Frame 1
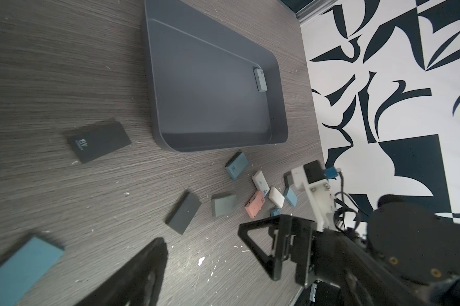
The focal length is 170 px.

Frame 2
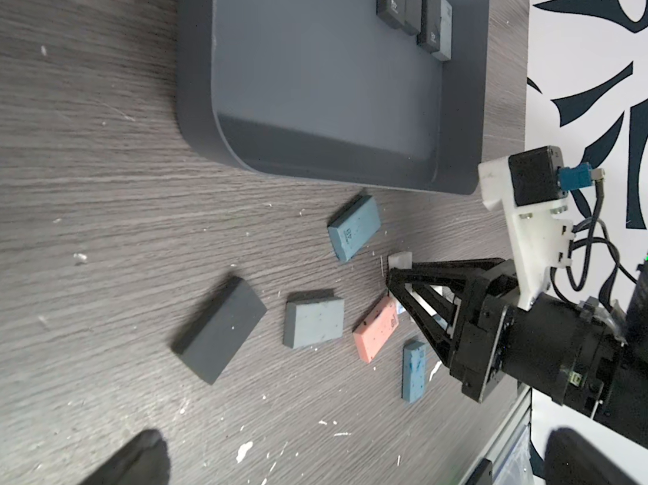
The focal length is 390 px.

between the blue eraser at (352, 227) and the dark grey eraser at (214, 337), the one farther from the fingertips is the blue eraser.
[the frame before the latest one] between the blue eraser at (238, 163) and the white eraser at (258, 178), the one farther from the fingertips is the white eraser.
